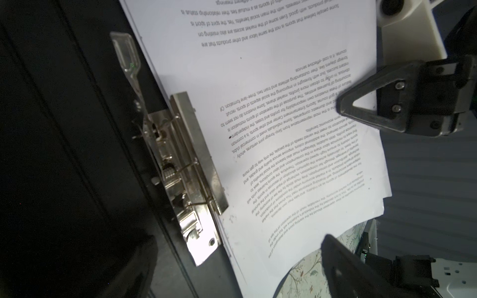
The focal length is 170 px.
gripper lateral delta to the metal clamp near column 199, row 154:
Left 2.1 centimeters
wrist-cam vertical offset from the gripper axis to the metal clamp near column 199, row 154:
Up 4.2 centimeters
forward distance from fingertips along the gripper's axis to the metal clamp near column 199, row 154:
2.3 centimeters
